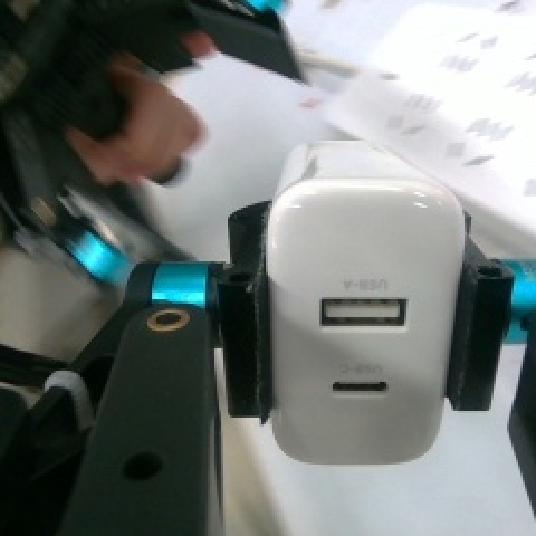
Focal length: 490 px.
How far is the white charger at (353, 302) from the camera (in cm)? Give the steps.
True size ≈ 3.2 cm
Opposite edges: (271, 302), (454, 302)
Size in the image = 454 − 271 = 183 px
Distance = focal length × true size ÷ size in the image = 490 × 3.2 ÷ 183 = 8.6 cm
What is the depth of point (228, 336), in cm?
8.6
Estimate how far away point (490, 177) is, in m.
0.19
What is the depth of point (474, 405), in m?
0.09
